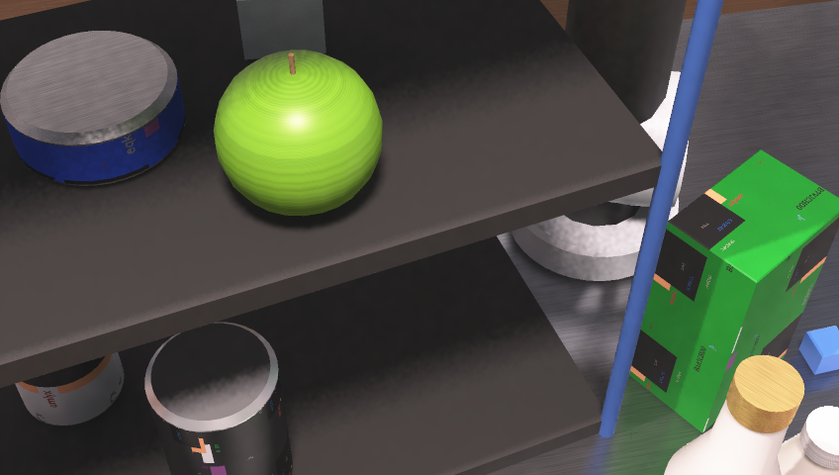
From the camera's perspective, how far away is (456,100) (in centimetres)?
58.3

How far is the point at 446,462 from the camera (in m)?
0.70

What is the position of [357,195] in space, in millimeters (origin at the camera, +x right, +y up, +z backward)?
(-30, 20, -535)

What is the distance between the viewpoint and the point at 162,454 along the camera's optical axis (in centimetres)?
70.4

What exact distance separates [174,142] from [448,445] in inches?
11.01

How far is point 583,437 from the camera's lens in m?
0.73

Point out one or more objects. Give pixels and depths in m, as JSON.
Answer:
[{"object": "can", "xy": [94, 108], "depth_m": 0.524}, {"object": "box", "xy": [731, 283], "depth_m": 0.635}]

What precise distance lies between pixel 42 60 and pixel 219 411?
204mm

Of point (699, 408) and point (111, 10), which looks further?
point (699, 408)

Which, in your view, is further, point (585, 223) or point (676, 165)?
point (585, 223)

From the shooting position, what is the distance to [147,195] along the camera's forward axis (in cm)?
53.5

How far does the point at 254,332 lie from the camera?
63.4 centimetres

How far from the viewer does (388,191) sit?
0.54 metres

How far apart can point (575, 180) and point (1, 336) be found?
275 millimetres

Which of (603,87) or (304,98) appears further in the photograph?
(603,87)

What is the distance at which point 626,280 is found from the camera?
32.40 inches

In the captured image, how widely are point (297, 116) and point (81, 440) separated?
1.118ft

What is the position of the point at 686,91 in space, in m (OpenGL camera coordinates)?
(0.123, 0.068, -0.512)
